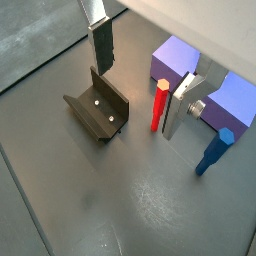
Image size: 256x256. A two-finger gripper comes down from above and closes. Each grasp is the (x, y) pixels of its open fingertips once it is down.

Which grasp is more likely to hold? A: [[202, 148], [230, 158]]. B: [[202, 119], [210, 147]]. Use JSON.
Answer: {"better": "A", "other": "finger_hits_object"}

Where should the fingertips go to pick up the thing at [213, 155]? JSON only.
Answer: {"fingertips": [[204, 137], [228, 162]]}

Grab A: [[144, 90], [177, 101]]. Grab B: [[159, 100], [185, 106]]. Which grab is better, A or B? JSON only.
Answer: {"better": "A", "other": "finger_hits_object"}

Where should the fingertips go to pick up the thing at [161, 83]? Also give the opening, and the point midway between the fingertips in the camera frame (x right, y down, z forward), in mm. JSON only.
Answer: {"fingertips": [[149, 97], [171, 104]], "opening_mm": 42, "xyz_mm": [65, -38, 292]}

